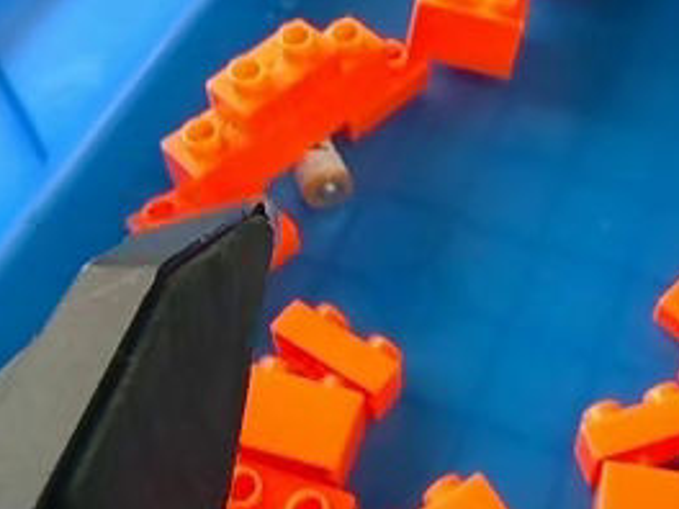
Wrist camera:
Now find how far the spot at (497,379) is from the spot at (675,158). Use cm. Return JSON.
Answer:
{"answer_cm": 8.2}
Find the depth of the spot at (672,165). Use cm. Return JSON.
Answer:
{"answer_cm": 26.2}
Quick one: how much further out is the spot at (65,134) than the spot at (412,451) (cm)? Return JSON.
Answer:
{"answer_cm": 4.8}
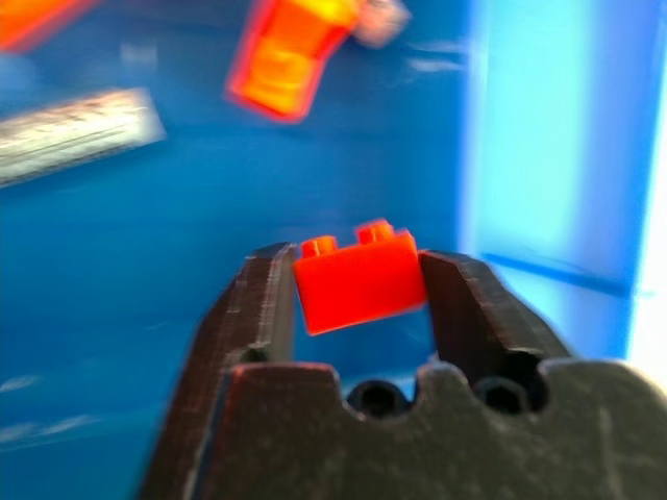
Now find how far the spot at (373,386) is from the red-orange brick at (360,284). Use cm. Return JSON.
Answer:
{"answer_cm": 4.7}
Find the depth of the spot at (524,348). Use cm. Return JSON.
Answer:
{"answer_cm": 6.7}
